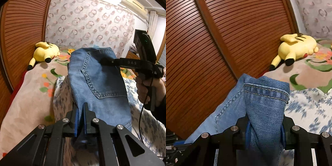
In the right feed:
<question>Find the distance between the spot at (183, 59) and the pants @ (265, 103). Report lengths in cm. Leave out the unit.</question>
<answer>55.2</answer>
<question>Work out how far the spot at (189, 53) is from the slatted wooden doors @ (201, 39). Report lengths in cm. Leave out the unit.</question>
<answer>10.2</answer>
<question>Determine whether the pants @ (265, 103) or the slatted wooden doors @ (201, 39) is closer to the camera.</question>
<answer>pants</answer>
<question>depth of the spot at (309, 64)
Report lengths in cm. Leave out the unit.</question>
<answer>59.5</answer>
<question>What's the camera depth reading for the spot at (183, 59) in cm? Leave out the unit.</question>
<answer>46.4</answer>
